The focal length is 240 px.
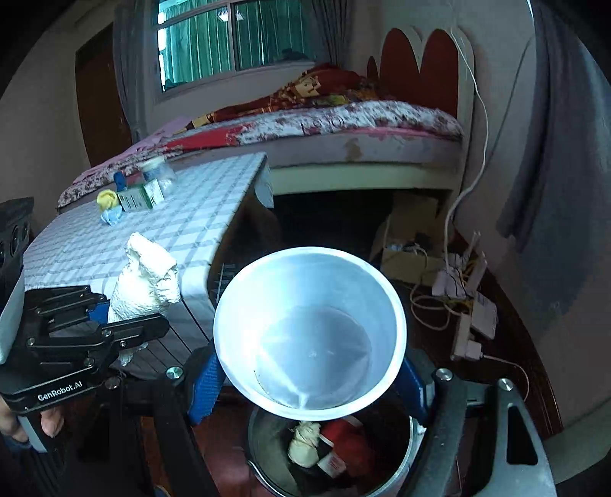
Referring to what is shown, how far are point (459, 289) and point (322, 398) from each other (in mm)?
747

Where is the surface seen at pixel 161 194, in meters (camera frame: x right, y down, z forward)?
(-0.311, -0.145, 0.413)

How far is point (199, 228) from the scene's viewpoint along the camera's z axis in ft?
0.953

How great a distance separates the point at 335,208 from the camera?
3.604 feet

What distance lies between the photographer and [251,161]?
53.9 cm

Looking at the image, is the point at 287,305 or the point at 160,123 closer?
the point at 287,305

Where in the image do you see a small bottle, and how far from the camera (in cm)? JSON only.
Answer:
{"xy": [157, 172], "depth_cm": 43.2}

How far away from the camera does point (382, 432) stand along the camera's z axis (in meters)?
0.334

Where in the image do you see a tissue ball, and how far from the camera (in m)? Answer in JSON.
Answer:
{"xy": [304, 444], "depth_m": 0.386}

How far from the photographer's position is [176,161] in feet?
2.175

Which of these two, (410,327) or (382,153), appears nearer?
(410,327)

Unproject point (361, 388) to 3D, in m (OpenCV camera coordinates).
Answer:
(0.024, 0.056, 0.093)

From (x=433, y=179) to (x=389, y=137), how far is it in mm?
254

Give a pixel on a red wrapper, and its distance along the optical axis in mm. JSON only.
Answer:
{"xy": [349, 444], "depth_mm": 357}

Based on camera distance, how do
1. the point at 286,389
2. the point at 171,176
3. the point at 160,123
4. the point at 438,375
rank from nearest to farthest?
1. the point at 438,375
2. the point at 286,389
3. the point at 171,176
4. the point at 160,123

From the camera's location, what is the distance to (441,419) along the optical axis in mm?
50

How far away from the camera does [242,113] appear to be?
51.72 inches

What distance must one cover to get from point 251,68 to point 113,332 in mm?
2336

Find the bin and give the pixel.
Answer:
[401,455]

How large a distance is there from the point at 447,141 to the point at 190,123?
1.533 metres

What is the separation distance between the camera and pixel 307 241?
38.79 inches

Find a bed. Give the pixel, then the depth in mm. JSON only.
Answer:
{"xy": [344, 126], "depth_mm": 645}

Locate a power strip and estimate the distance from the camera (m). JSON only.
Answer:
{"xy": [462, 335], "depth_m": 0.524}
